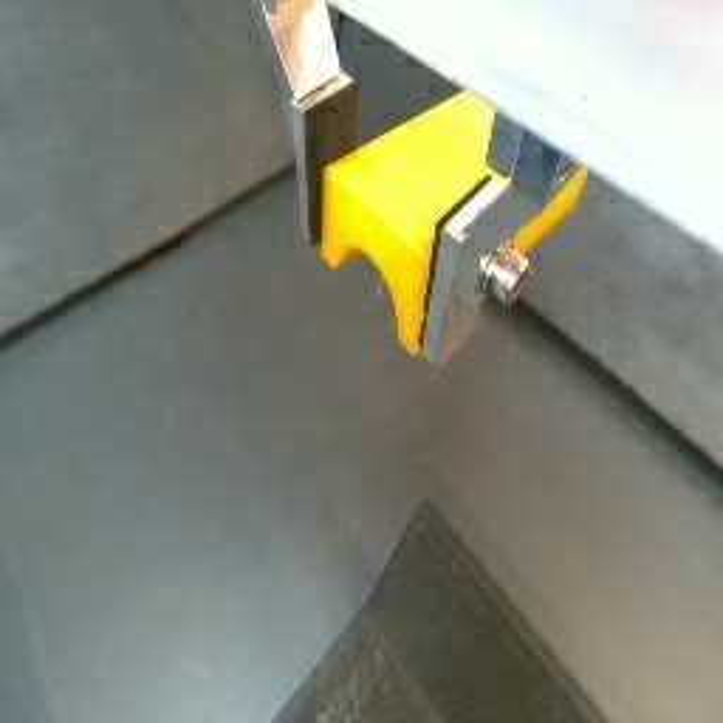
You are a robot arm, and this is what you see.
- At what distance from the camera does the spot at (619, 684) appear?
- It's about 16 centimeters away.
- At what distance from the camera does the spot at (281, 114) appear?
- It's about 31 centimeters away.
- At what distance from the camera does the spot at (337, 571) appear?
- It's about 18 centimeters away.
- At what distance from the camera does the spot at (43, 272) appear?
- It's about 24 centimeters away.
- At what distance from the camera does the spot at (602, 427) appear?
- It's about 22 centimeters away.
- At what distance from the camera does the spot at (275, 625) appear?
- It's about 17 centimeters away.
